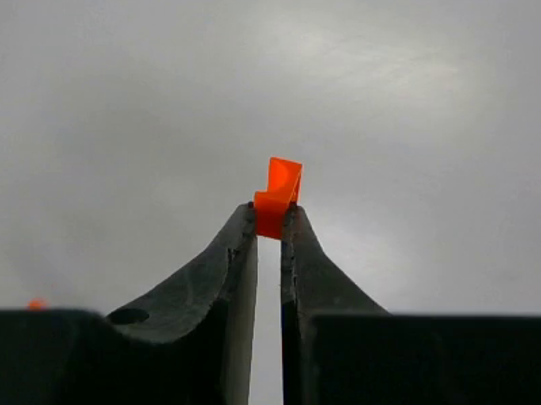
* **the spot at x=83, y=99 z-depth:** 18.5 in.
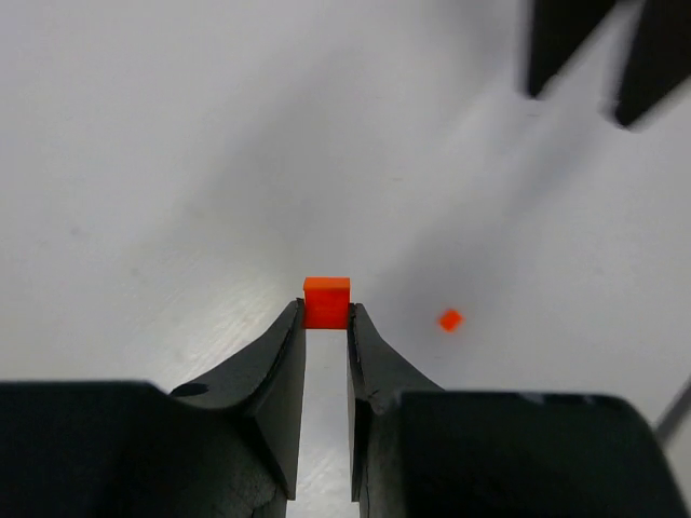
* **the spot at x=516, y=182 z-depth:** 13.4 in.
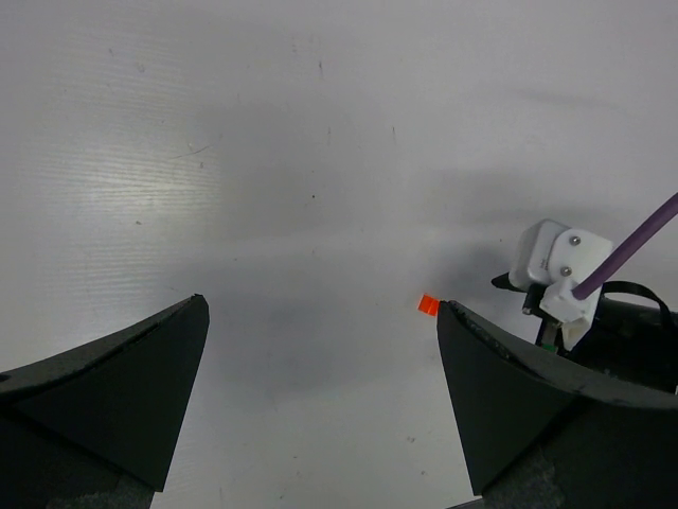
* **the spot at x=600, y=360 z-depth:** 10.7 in.
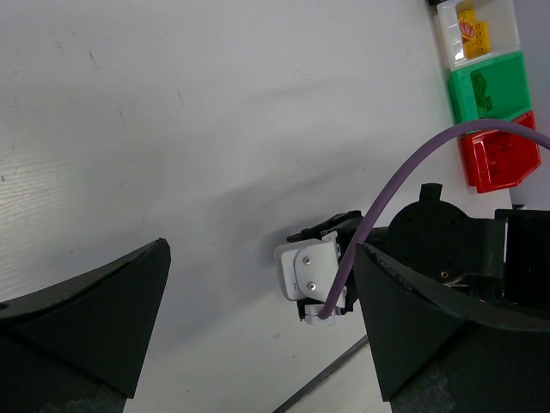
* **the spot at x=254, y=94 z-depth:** 16.0 in.
